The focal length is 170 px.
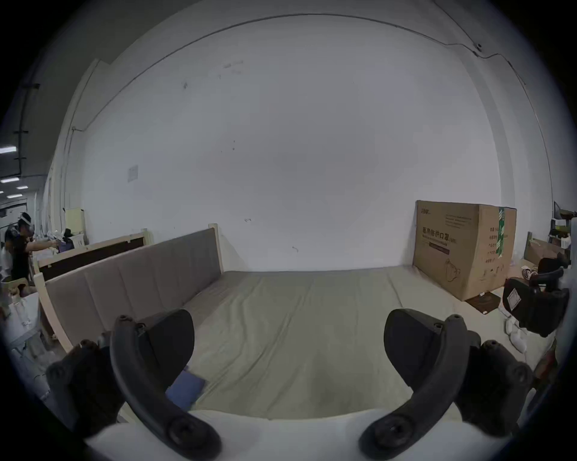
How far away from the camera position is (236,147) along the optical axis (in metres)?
1.125

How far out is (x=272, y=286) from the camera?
992 millimetres

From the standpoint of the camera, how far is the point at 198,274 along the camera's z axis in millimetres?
946

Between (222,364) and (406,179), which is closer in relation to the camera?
(222,364)

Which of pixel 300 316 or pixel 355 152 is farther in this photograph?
pixel 355 152

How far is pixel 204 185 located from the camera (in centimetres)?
120.2

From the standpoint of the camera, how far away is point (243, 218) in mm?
1211

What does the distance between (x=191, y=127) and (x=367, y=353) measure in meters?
1.821

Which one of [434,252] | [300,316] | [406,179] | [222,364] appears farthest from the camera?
[406,179]

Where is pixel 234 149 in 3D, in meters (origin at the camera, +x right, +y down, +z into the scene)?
(-0.400, -0.601, 1.130)

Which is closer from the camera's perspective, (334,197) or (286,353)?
(286,353)

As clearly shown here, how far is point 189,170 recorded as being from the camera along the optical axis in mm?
1193

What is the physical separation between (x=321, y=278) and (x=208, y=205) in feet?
3.245

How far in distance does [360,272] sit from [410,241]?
1.566 feet

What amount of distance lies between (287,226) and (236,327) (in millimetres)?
746

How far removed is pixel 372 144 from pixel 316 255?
895 mm

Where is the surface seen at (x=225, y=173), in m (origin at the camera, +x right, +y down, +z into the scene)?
(-0.467, -0.427, 1.169)

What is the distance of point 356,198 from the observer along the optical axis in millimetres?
1094

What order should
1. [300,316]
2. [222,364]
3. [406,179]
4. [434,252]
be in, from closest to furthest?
[222,364] < [300,316] < [434,252] < [406,179]

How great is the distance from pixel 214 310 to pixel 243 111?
1.345 m

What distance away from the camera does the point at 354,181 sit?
1.075m

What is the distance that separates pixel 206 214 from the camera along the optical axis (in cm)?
123.8

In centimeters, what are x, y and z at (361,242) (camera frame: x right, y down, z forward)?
(51.6, 7.6, 113.9)
